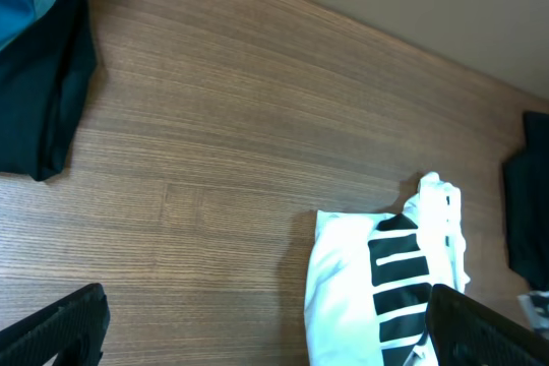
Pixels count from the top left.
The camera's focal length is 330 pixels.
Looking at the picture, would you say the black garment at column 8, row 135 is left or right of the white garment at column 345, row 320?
left

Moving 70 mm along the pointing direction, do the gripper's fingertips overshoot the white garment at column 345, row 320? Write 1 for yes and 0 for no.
0

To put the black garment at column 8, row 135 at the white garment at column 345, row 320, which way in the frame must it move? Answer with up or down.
down

